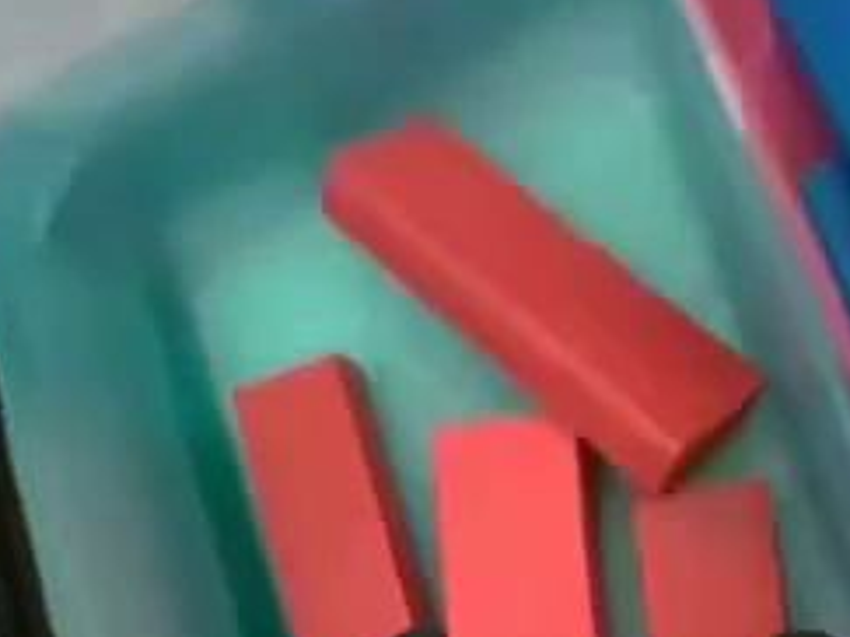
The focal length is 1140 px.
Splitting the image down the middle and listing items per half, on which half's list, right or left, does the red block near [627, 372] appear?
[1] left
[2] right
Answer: 2
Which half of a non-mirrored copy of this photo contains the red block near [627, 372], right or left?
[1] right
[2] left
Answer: 1
